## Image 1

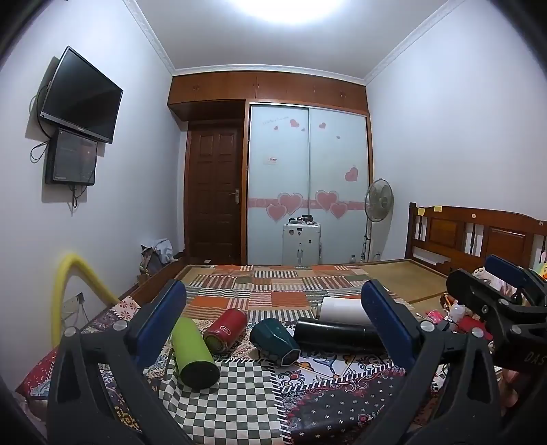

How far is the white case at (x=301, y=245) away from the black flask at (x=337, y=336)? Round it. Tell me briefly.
About 1.7 m, straight-line.
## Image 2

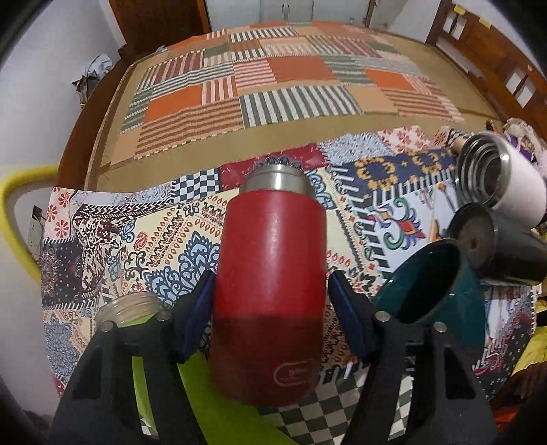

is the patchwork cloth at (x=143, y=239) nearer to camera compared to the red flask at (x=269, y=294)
no
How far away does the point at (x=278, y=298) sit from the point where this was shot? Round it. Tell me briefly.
It's roughly 0.1 m from the lens.
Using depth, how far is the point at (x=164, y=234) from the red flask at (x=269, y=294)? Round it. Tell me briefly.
Somewhere around 0.1 m.
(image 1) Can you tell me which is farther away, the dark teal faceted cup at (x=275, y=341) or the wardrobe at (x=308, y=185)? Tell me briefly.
The wardrobe is deeper.
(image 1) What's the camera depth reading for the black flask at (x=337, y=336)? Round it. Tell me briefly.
Close to 0.3 m.
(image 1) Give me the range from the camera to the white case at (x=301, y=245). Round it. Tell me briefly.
Estimated at 2.0 m.
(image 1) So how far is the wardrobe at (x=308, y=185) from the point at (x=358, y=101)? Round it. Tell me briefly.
It's about 1.4 m.
